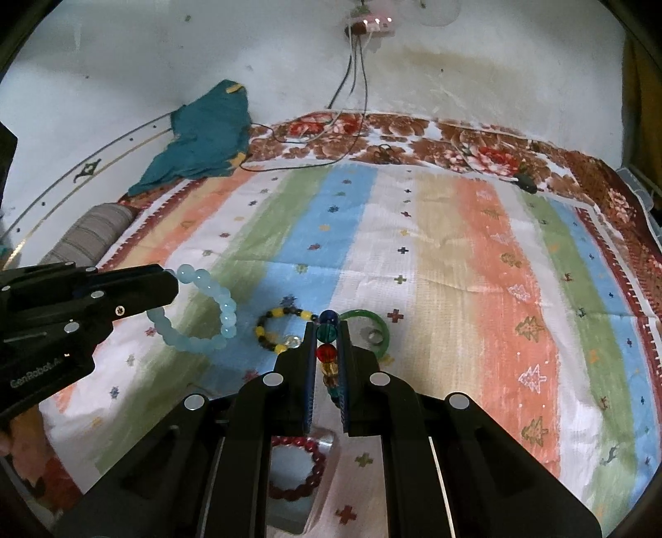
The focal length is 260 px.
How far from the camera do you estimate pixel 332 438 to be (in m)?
0.205

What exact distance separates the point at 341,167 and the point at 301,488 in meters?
0.668

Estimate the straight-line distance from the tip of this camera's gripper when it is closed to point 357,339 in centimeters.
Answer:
16.3

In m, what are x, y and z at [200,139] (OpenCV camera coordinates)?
(-0.468, -0.474, 0.741)

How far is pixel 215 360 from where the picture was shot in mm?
273

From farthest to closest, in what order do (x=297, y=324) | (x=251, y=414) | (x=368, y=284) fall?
(x=368, y=284) → (x=297, y=324) → (x=251, y=414)

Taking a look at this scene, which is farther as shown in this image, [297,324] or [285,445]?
[297,324]

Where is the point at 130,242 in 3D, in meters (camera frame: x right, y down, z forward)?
(-0.514, -0.073, 0.504)

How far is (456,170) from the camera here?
23.28 inches

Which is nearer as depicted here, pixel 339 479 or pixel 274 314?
pixel 339 479

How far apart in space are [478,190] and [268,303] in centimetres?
52.2

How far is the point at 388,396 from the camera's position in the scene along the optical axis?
70mm

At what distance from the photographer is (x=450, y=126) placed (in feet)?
2.261

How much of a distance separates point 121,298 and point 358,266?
31.3 cm

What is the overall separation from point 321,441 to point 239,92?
1.190m

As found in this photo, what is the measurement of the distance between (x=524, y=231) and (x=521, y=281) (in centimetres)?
16.1

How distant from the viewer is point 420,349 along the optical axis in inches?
10.39

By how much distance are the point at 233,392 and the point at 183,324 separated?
0.134 metres

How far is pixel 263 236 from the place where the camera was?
448 mm

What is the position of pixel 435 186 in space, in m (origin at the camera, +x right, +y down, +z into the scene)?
(0.245, -0.197, 0.534)

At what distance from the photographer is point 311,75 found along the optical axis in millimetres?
759

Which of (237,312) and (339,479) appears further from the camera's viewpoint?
(237,312)

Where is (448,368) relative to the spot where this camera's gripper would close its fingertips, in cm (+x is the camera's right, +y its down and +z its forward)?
(12.7, 6.9, 11.2)

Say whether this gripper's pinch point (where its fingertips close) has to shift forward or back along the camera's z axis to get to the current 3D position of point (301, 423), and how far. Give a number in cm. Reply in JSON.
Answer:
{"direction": "back", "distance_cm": 6.4}

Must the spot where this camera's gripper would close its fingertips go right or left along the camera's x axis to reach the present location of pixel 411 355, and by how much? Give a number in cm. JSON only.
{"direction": "right", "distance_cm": 8.9}

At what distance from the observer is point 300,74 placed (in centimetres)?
76.6

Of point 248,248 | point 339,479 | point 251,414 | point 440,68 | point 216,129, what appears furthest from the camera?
point 216,129
